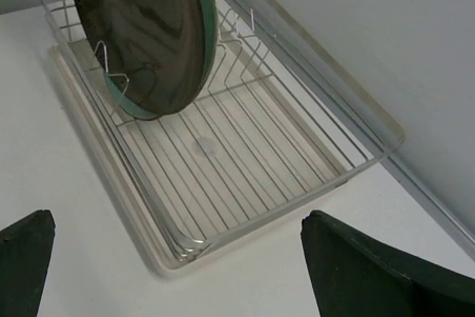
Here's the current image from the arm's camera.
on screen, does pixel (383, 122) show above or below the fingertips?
Above
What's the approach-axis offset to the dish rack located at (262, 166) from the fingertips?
Around 28.9 cm
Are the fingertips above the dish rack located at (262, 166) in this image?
No
